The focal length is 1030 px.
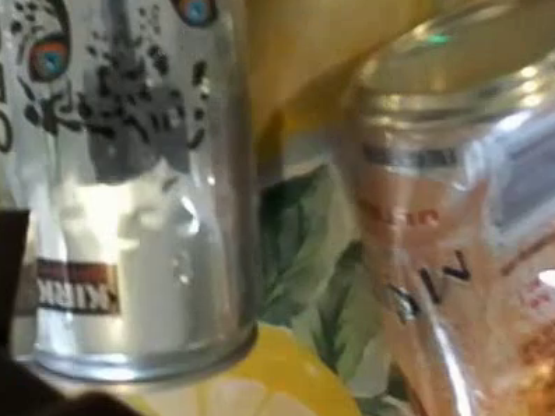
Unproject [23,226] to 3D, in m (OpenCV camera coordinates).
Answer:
(-0.036, 0.003, 0.143)

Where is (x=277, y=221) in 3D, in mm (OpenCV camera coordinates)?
(-1, 3, 257)

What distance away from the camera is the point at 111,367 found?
0.211m

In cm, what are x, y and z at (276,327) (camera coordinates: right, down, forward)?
(-0.1, 3.0, 26.5)

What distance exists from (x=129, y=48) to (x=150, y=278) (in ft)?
0.156

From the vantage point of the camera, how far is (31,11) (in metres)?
0.186

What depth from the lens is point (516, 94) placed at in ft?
0.656

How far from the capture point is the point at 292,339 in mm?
266

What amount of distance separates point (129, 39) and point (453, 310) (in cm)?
8.8

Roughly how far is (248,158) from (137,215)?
30 millimetres

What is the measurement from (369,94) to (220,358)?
6.3 cm

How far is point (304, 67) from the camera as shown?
245 millimetres

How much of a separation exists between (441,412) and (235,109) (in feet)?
0.270

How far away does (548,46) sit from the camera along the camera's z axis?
20.0cm

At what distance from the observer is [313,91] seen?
0.810ft

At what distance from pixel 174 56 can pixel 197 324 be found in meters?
0.057

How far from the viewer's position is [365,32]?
0.794ft

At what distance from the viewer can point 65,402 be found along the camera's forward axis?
0.319ft
